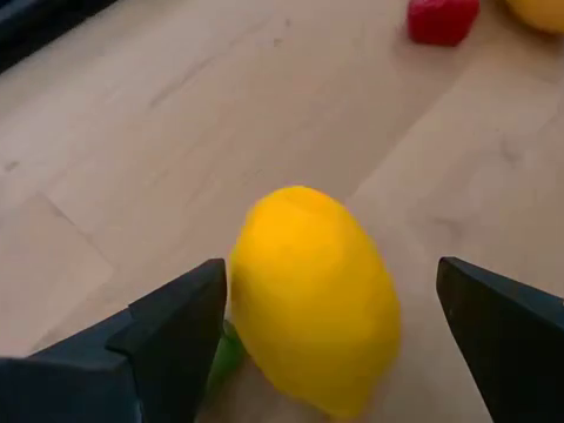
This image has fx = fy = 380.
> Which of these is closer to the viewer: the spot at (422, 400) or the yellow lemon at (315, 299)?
yellow lemon at (315, 299)
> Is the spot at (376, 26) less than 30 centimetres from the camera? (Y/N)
Y
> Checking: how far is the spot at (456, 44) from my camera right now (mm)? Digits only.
188
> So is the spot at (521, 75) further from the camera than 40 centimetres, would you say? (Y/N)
N
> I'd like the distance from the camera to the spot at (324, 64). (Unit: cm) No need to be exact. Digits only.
18
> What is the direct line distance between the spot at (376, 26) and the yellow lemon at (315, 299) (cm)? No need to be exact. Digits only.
16
